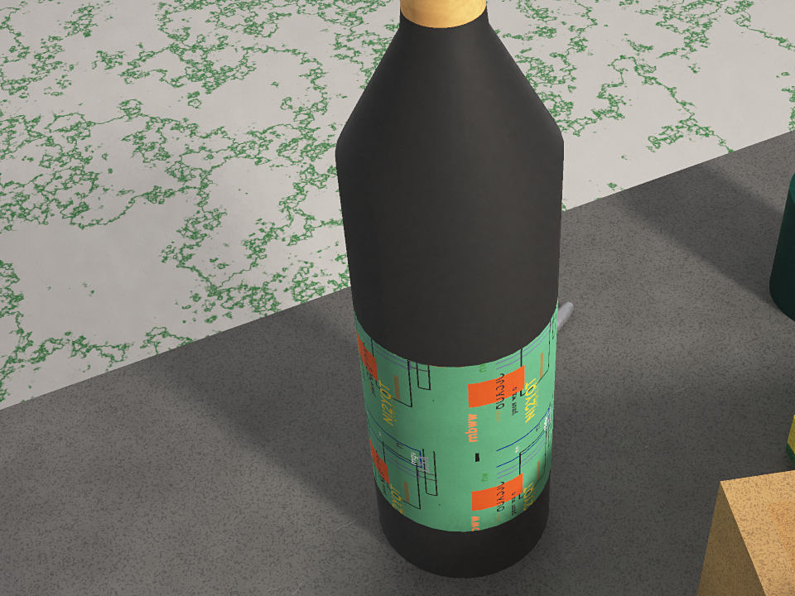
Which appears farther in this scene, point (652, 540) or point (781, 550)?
point (652, 540)

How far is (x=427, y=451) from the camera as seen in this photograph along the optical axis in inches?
21.25

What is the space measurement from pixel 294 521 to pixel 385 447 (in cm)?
10.2

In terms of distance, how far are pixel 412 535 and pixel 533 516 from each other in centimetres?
5.9

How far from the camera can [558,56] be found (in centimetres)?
225.6

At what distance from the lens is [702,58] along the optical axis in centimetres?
222.5

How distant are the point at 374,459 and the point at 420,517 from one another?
0.035m

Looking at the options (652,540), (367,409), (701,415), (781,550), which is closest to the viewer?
(781,550)

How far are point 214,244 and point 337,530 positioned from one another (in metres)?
1.356

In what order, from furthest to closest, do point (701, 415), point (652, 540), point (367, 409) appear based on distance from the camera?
point (701, 415), point (652, 540), point (367, 409)

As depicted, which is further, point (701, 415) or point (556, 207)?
point (701, 415)

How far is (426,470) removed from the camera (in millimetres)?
550

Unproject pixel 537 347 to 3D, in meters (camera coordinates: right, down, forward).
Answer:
(0.058, 0.020, 0.511)

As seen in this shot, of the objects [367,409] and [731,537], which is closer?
[731,537]

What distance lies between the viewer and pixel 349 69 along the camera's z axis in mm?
2269

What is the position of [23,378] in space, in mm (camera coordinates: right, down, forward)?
(-535, 116, 1766)

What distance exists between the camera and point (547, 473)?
593mm

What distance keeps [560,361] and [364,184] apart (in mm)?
283

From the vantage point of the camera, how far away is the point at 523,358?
50.8cm

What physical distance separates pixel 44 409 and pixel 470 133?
37.1 centimetres

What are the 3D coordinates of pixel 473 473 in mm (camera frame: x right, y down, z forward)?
(34, 78, 547)

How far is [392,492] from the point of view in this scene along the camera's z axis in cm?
58.2

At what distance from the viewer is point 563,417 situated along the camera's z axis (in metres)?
0.675
